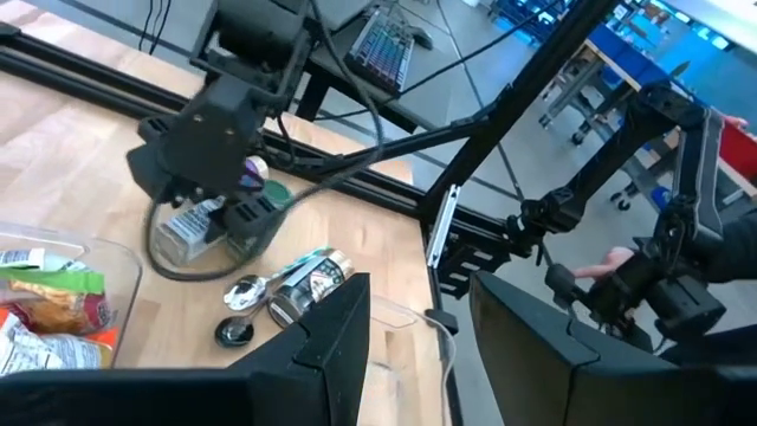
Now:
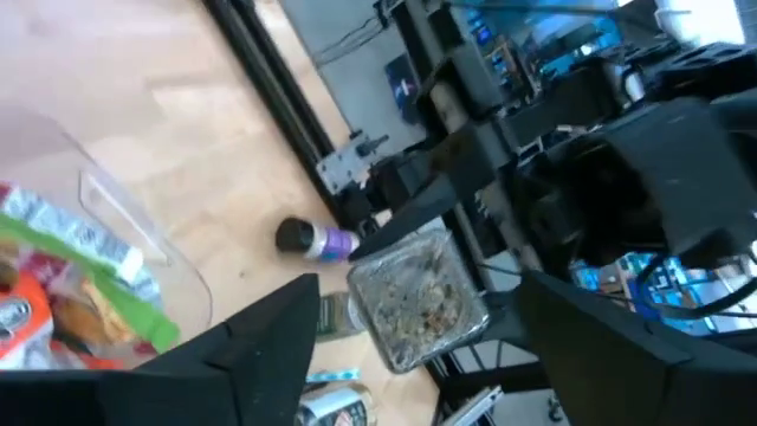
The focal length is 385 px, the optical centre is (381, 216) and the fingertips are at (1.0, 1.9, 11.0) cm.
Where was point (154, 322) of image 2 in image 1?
[84, 280]
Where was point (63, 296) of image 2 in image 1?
[16, 302]
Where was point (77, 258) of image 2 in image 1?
out of view
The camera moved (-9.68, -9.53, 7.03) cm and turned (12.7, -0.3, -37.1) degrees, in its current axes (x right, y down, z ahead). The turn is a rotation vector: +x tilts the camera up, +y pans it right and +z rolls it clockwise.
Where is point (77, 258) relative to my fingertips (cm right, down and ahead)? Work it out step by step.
In image 1: out of view, so can't triangulate
Depth ≈ 18.5 cm
Right of the camera ≈ -14.8 cm
Down from the camera ≈ 2.0 cm
From the fingertips = (right, down, depth) - fingertips = (-14.8, 2.0, 18.5) - (1.0, 1.9, 11.0) = (-15.8, 0.1, 7.5) cm
If I closed now, would that point be between the fingertips? no
